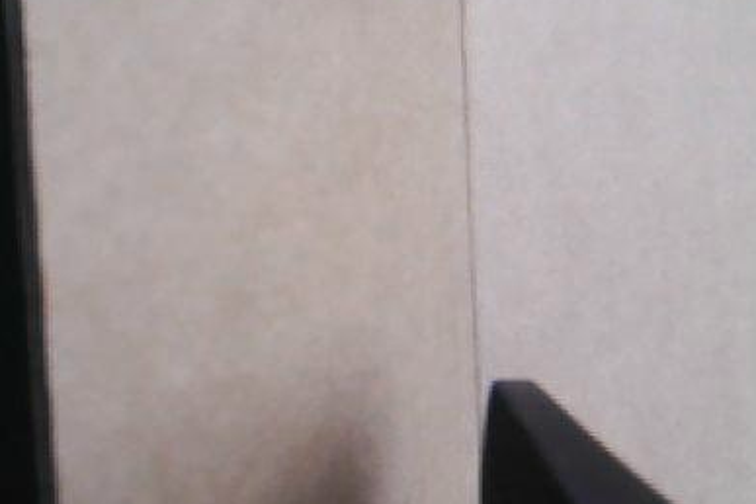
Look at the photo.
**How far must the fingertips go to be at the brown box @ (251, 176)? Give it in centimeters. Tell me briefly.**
roughly 3.8 centimetres

